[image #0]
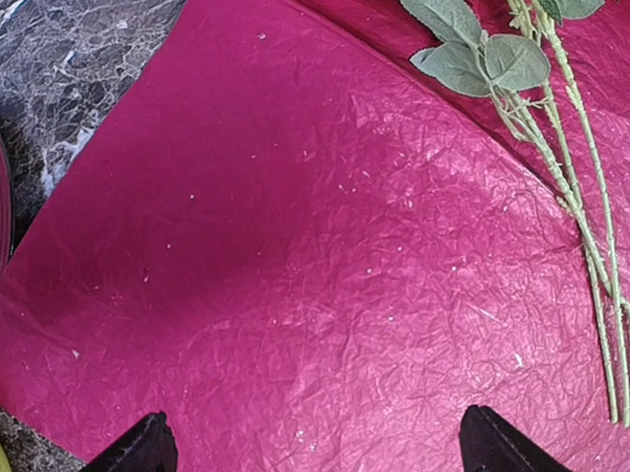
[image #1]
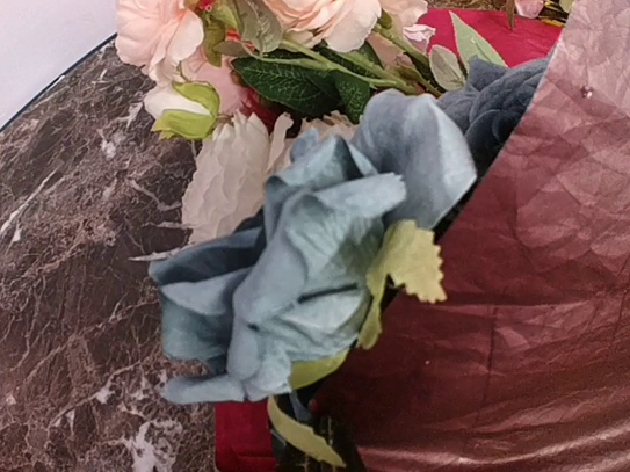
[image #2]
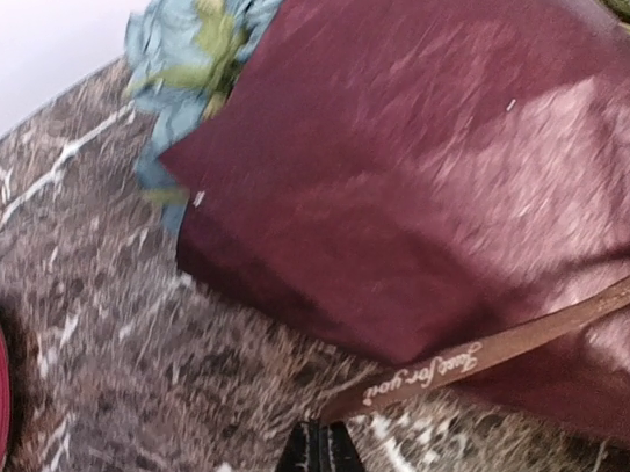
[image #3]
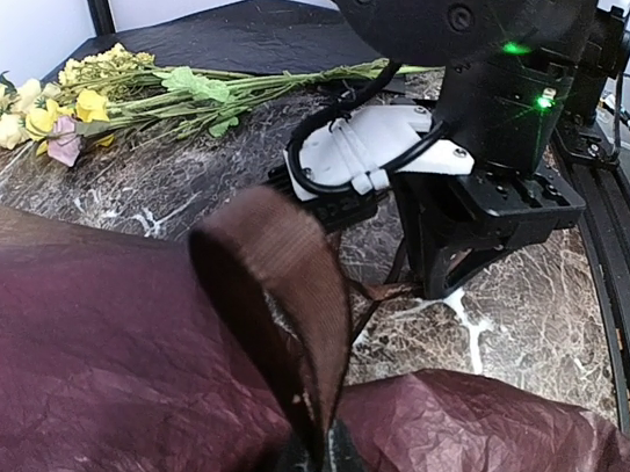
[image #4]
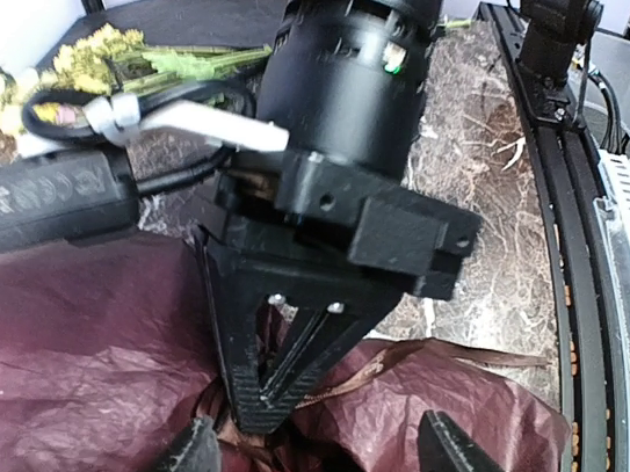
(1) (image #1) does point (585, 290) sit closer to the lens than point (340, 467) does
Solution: no
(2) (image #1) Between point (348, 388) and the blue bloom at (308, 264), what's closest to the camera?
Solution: the blue bloom at (308, 264)
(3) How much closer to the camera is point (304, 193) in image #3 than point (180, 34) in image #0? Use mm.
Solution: 33 mm
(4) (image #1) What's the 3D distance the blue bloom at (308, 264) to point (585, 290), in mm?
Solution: 81 mm
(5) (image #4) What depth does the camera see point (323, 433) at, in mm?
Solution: 151 mm
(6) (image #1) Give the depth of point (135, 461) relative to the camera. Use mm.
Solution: 145 mm
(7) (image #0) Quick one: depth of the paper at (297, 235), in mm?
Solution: 189 mm
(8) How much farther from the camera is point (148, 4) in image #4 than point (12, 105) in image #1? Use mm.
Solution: 349 mm
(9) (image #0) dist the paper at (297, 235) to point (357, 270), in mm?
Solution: 34 mm
